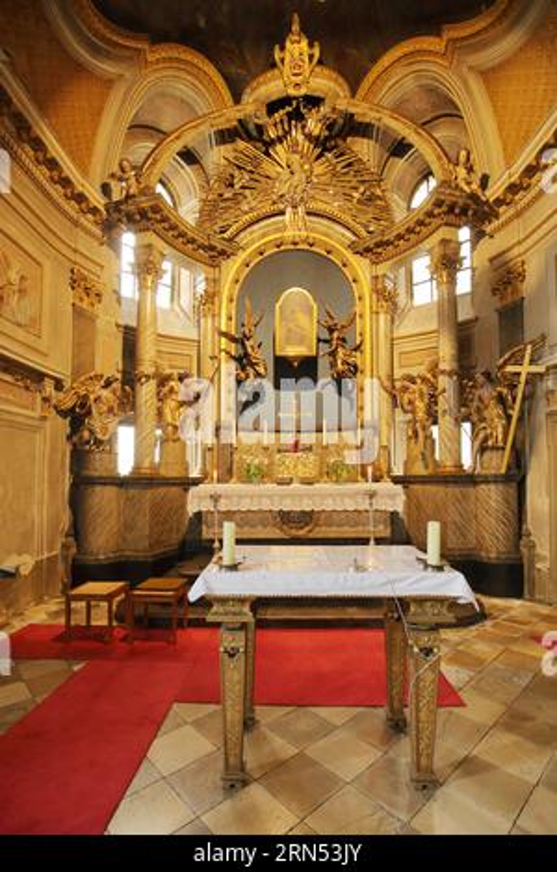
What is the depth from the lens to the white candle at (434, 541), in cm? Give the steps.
Edge pixels: (433, 520), (434, 567)
Real size across the view ≈ 29.6 cm
Size in pixels = √((434 - 433)² + (567 - 520)²) = 47 px
Focal length ≈ 440 px
Distance = focal length × real size / size in pixels = 440 × 29.6 / 47 = 277.1 cm
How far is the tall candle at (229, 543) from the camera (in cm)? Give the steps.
Edge pixels: (228, 520), (228, 566)
Real size across the view ≈ 29.3 cm
Size in pixels = 566 - 520 = 46 px
Distance = focal length × real size / size in pixels = 440 × 29.3 / 46 = 280.3 cm
